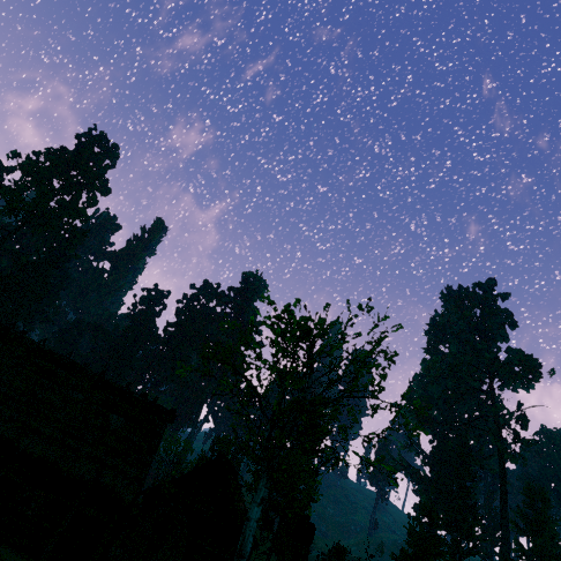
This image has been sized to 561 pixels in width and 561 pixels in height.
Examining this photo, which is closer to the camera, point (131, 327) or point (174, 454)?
point (174, 454)

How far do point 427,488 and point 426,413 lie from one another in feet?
210

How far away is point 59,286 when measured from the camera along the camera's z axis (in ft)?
252

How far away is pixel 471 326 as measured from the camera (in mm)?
79053

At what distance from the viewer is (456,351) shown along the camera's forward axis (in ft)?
250

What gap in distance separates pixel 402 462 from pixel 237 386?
2745 inches

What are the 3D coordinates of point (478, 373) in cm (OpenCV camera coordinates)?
(4174, 1922, 7748)

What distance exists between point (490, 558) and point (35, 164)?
4496 inches

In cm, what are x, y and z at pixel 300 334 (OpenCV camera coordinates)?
(118, 291, 2093)

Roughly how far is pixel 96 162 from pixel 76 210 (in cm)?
1338

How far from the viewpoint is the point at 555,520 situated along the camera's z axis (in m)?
52.2

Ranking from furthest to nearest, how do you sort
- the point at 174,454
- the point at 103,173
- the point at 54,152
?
the point at 103,173 → the point at 54,152 → the point at 174,454

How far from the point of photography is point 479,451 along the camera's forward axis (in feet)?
243

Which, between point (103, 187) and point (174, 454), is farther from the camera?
point (103, 187)

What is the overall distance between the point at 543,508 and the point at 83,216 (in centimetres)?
8833

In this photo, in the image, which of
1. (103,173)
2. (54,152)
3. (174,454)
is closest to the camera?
(174,454)

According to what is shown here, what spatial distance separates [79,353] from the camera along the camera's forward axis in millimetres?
76438

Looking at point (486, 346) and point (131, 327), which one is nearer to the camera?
point (486, 346)

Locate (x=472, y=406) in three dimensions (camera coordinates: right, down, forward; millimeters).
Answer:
(40775, 26368, 78529)

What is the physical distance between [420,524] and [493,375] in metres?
38.6

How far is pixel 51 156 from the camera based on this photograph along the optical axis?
69024 millimetres

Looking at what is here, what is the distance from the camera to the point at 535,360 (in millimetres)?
66770

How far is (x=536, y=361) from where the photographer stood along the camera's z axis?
219 ft
